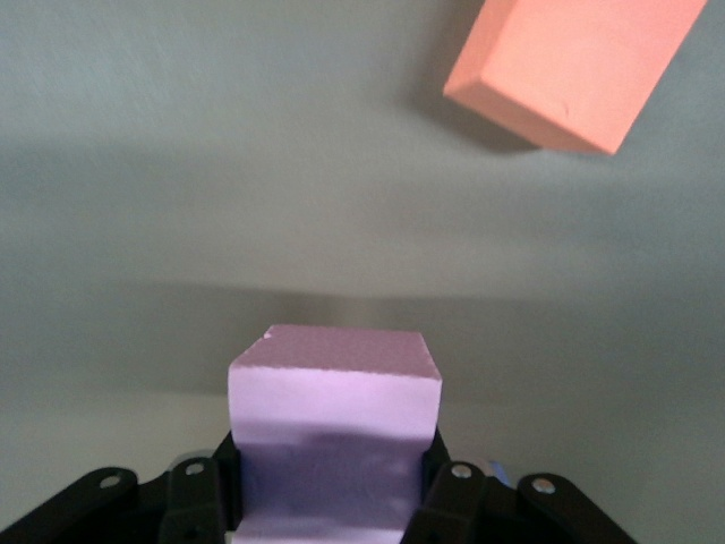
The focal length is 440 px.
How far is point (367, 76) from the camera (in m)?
0.207
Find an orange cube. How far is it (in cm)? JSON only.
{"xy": [572, 62], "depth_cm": 15.0}
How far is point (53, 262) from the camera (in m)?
0.224
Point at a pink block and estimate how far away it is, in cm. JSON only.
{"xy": [334, 436], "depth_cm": 12.2}
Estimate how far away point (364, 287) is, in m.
0.238
